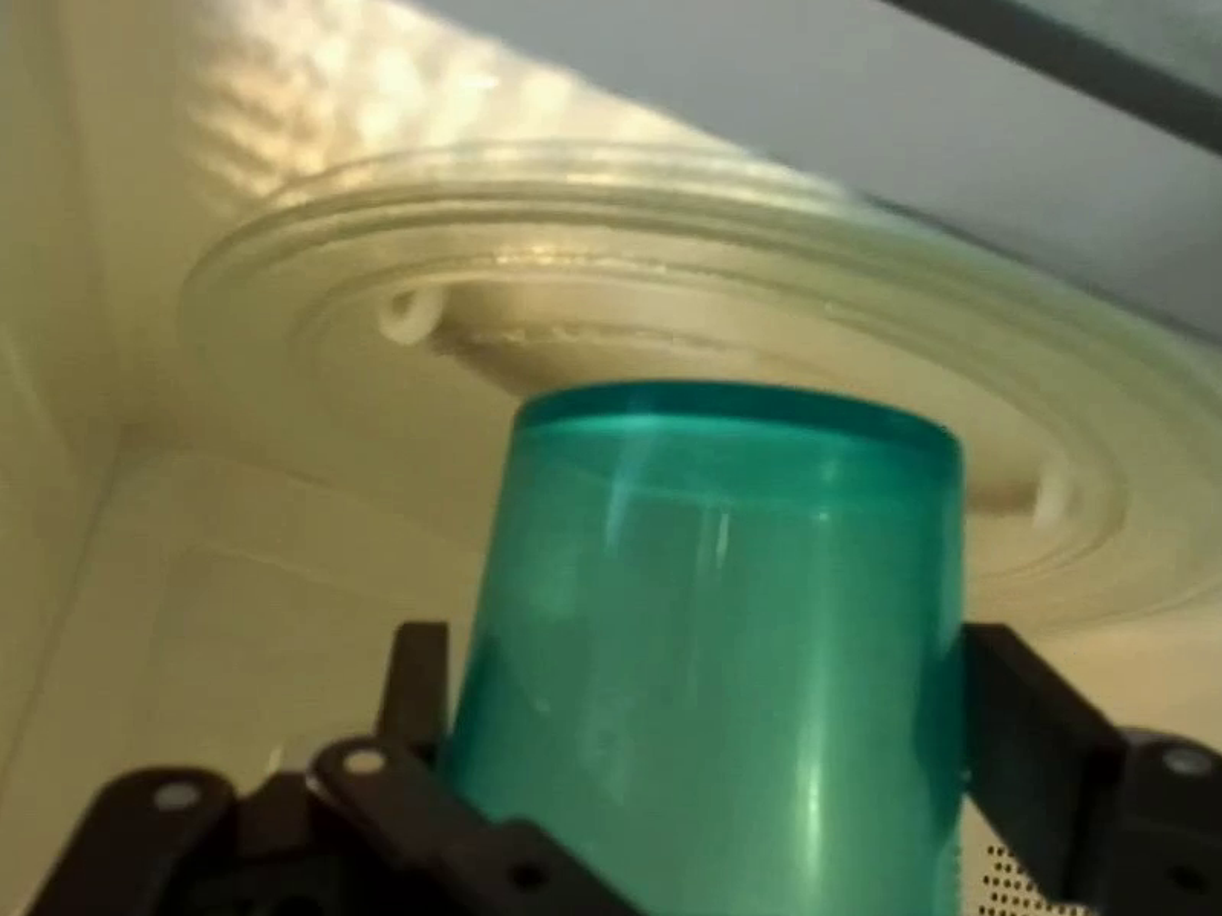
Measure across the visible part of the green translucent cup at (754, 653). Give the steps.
Physical span: about 6.7 cm
Edges: (471, 647), (960, 659)
Span in pixels = sqrt((960 - 471)^2 + (659 - 647)^2) = 489 px
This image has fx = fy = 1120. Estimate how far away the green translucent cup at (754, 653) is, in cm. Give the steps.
Distance = focal length * physical span / span in pixels = 1120 * 6.7 / 489 = 15.3 cm
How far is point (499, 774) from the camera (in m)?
0.15
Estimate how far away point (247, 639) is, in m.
0.39
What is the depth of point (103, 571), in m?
0.37
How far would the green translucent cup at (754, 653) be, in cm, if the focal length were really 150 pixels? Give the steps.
Distance = focal length * physical span / span in pixels = 150 * 6.7 / 489 = 2.1 cm
